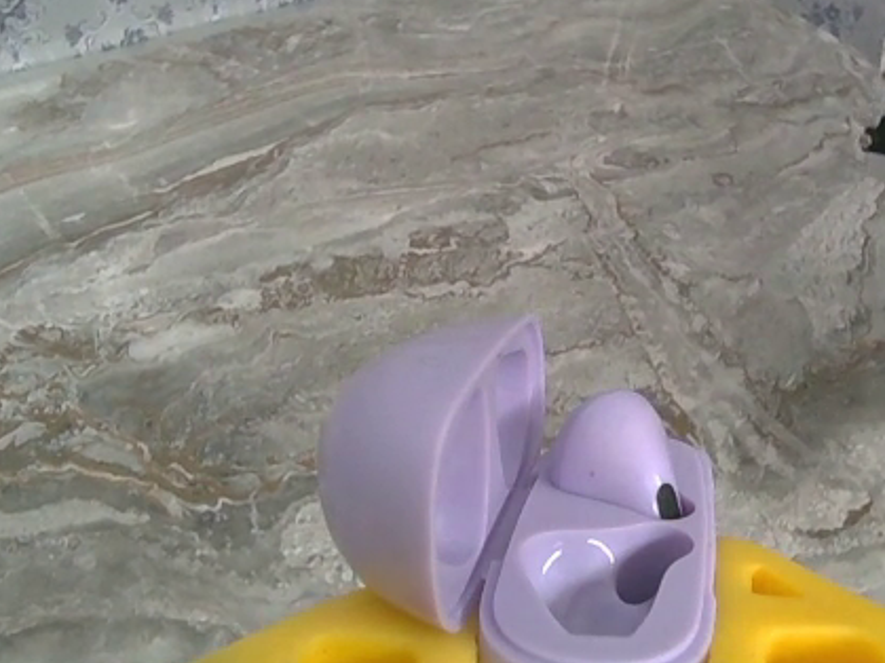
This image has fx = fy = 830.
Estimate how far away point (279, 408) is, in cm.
31.8
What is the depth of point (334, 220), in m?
0.396
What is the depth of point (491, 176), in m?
0.441
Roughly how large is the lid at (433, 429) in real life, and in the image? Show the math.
Physical size ≈ 2.9 cm
Edges: (367, 586), (480, 320)
Size in the image = √((480 − 367)² + (586 − 320)²) = 289 px
